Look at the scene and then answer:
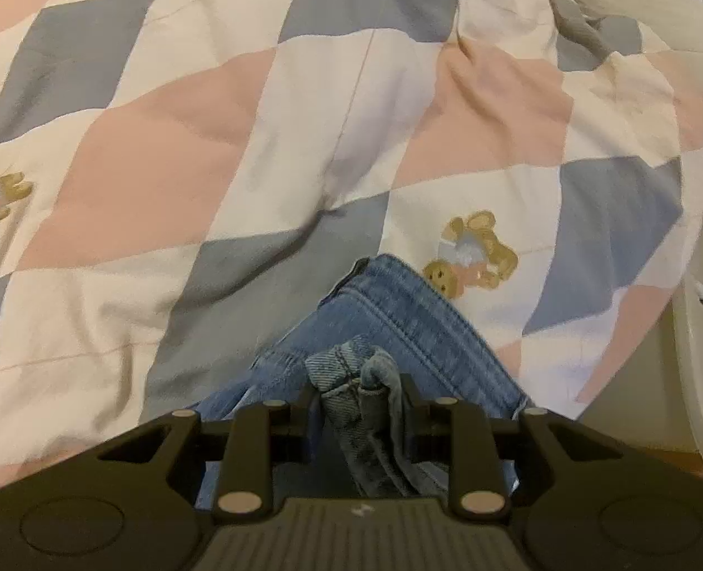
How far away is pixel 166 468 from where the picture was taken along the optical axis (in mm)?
68

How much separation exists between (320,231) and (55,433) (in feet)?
0.70

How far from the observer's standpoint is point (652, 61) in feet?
0.92

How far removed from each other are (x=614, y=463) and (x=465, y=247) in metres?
0.21

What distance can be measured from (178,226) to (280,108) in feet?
0.32

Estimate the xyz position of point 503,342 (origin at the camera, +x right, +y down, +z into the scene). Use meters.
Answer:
(0.102, 0.038, 0.265)

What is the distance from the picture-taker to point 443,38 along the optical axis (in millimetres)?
267

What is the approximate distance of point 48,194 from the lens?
224mm

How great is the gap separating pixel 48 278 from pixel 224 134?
0.15 metres

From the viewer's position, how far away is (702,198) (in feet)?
0.90

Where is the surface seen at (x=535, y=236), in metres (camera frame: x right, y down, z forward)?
(0.126, -0.034, 0.264)

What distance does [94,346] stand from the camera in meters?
0.21

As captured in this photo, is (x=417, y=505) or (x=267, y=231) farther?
(x=267, y=231)

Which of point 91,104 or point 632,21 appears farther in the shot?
point 632,21

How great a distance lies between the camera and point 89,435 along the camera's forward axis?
7.77 inches

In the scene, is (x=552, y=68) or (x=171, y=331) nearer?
(x=171, y=331)

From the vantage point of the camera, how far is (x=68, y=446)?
190 mm
